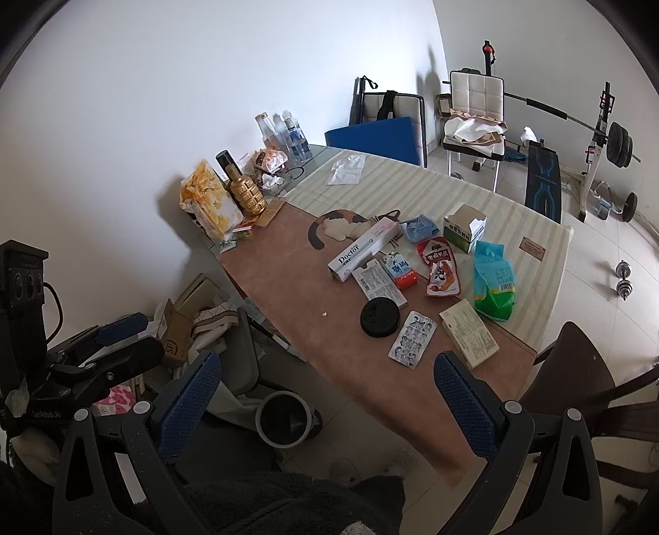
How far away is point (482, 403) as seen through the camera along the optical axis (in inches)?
2.77

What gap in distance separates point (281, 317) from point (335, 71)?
4.100 ft

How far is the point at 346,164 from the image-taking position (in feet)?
2.996

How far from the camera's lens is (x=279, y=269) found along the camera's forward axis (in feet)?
2.345

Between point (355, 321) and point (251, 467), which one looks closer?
point (355, 321)

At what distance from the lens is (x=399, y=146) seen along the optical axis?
1162mm

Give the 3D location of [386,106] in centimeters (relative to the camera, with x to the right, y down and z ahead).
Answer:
(32.1, -92.2, 110.3)

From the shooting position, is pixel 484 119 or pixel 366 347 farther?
pixel 484 119

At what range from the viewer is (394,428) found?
0.426 m

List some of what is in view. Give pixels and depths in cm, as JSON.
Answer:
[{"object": "round bin", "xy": [260, 416], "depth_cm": 94.3}]

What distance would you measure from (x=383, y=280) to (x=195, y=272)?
0.870m

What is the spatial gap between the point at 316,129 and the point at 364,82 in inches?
17.16

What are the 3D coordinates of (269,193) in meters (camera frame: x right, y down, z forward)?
(-0.214, -0.328, 0.919)

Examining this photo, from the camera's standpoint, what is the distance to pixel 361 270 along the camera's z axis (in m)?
0.605

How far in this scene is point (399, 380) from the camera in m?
0.458

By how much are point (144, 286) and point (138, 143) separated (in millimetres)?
583

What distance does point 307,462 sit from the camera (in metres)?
0.999
